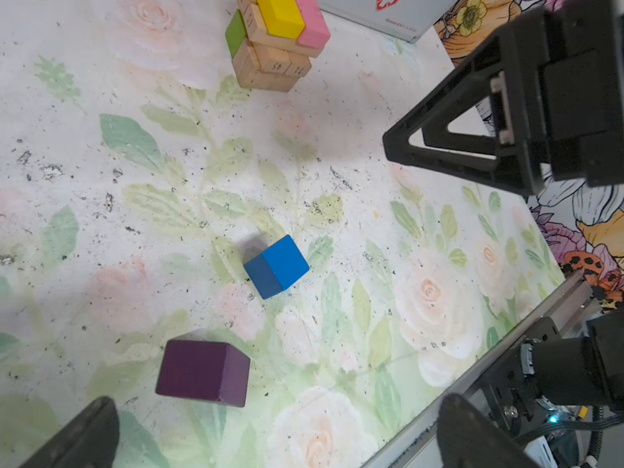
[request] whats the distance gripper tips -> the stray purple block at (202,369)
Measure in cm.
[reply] 11.8 centimeters
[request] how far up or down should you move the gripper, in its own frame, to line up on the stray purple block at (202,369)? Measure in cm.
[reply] Down 7.4 centimeters
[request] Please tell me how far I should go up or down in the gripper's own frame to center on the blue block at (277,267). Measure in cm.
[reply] Down 4.8 centimeters
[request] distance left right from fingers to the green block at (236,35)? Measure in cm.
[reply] Left 3.7 centimeters
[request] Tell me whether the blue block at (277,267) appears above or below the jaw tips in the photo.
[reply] Above
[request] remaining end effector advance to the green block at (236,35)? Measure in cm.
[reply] 30.6 centimeters
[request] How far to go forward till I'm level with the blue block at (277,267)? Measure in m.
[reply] 0.141 meters
